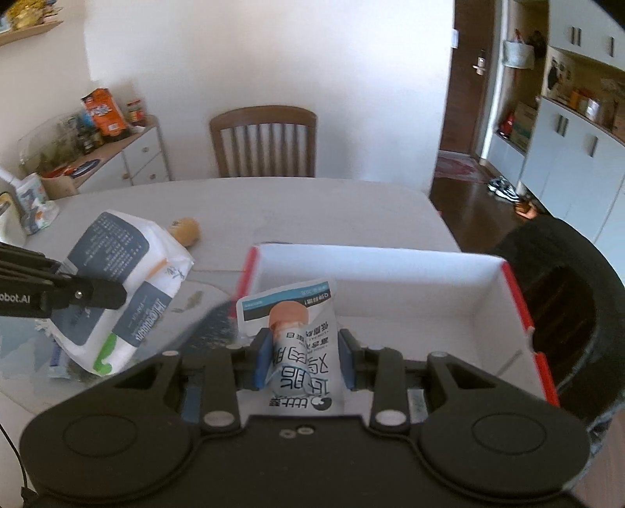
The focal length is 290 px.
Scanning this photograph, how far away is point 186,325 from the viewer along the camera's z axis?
0.349m

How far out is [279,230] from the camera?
0.484 metres

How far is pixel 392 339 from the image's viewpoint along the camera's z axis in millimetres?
322

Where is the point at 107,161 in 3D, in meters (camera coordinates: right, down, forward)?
(-0.708, -0.373, 0.800)

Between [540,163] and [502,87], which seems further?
[502,87]

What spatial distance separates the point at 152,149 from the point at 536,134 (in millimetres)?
2583

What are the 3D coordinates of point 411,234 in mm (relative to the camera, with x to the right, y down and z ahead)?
(178, -57, 473)

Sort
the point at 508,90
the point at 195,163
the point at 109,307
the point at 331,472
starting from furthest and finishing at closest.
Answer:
the point at 508,90
the point at 195,163
the point at 109,307
the point at 331,472

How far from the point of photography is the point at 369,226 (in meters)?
0.491

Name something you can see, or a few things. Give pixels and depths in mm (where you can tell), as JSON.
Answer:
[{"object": "open box", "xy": [484, 312], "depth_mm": 302}, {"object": "wooden chair", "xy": [263, 142], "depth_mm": 1167}, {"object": "black seat", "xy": [563, 281]}]

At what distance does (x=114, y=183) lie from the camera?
0.866 m

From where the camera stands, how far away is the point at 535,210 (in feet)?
5.802

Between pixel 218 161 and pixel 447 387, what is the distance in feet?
4.225

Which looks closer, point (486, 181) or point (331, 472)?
point (331, 472)

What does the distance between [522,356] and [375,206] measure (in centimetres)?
38.7

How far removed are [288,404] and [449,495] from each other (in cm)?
9.3

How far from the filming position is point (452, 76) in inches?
81.21

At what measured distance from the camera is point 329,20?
0.792 m
